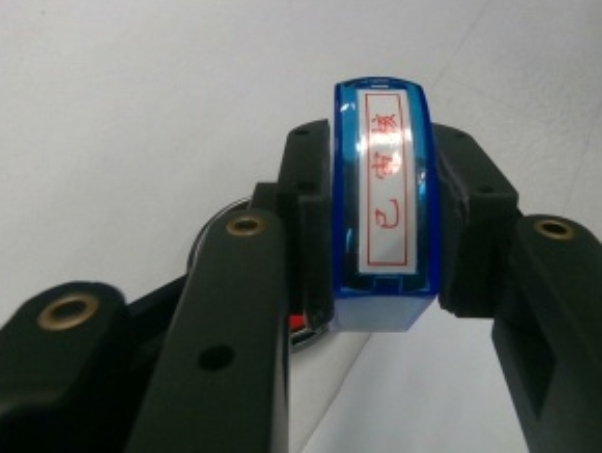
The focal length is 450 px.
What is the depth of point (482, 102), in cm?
26.0
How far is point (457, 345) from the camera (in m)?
0.188
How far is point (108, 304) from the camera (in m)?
0.063
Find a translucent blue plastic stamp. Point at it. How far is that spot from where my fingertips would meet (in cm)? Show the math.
Where the fingertips would meet: at (364, 184), depth ≈ 10.8 cm
Translucent blue plastic stamp: at (385, 208), depth ≈ 9.7 cm
Forward = object depth − fingertip depth = 9.7 − 10.8 = -1.1 cm
Right of the fingertips ≈ 0.4 cm
Down from the fingertips ≈ 0.6 cm
Straight-line distance = √(forward² + right² + down²) = √((-1.1)² + 0.4² + 0.6²) = 1.3 cm
